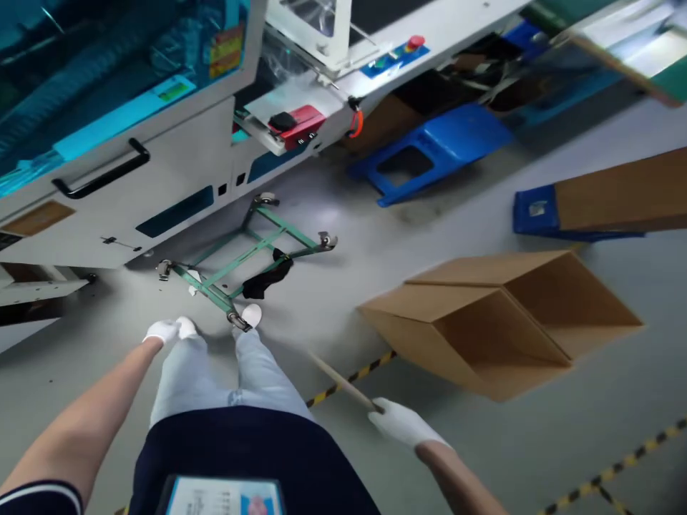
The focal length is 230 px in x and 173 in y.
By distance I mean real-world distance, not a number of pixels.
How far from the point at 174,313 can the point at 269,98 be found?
1.32 meters

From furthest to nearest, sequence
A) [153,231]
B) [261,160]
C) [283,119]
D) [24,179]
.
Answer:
[261,160], [153,231], [283,119], [24,179]

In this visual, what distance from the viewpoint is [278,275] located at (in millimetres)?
1318

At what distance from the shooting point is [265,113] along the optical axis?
21.89 inches

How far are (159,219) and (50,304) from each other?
1.06 meters

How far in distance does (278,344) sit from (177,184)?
4.097ft

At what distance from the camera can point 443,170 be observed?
145.4 cm

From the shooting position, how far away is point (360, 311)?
1.55 meters

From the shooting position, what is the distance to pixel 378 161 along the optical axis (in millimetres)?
1529

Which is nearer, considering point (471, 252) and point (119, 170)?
point (119, 170)

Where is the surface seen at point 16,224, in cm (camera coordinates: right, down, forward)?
(-61.3, -9.3, 21.1)

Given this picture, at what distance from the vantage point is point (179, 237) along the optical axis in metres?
1.03

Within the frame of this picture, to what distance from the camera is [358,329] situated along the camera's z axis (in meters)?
1.58

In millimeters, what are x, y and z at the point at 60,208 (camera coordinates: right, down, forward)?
(-578, -151, 280)

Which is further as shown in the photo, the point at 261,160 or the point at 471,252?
the point at 471,252

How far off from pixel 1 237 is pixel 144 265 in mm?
857

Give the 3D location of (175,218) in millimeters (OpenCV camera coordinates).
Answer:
(-677, -237, 815)

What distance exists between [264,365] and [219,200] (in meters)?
0.90

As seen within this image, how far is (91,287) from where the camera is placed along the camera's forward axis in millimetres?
829

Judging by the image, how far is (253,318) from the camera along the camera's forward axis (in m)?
1.19

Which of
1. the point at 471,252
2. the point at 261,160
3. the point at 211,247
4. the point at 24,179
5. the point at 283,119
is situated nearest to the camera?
the point at 24,179

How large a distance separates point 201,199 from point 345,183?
3.293ft
